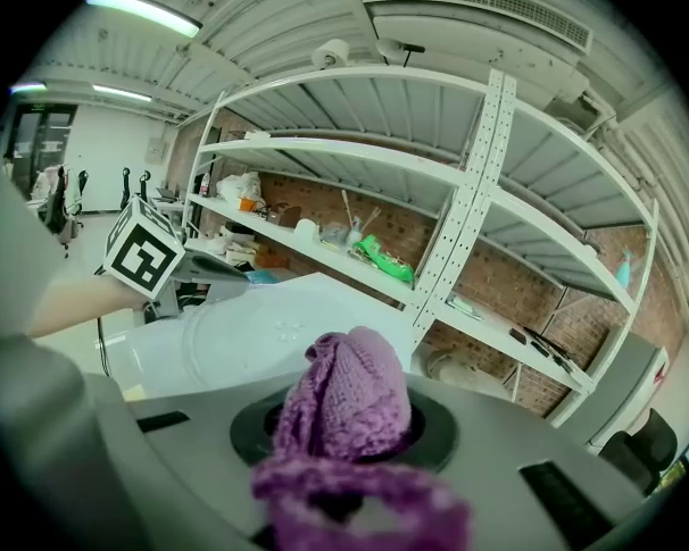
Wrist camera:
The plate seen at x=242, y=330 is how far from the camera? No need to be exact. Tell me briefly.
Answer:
The plate seen at x=242, y=330 sits 194 mm from the camera.
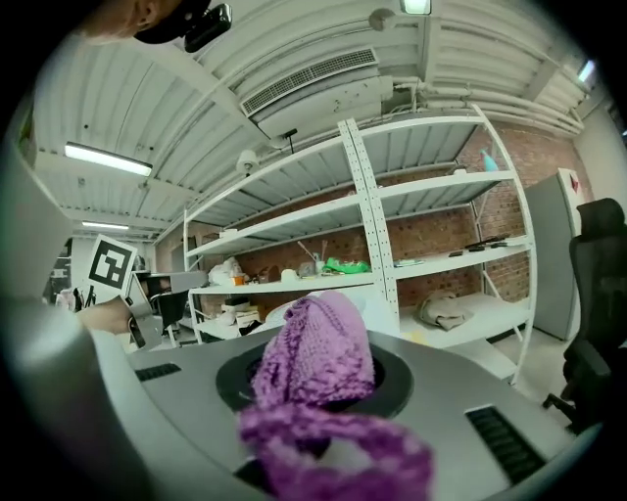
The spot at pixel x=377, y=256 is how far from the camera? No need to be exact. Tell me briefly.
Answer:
The spot at pixel x=377, y=256 sits 708 mm from the camera.
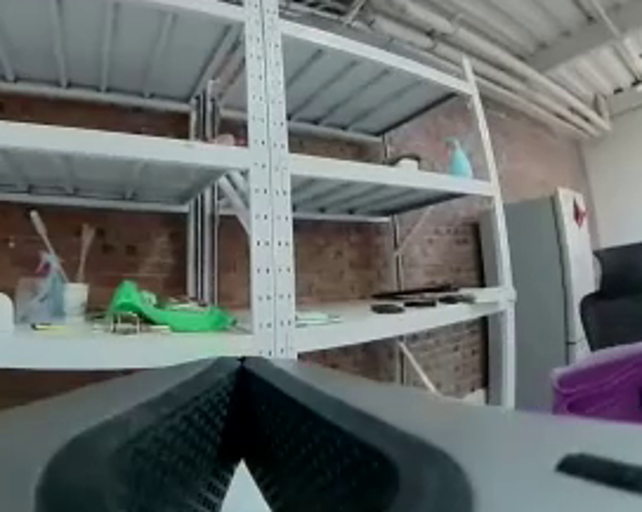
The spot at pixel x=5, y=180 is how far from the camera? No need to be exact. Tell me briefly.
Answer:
The spot at pixel x=5, y=180 sits 838 mm from the camera.
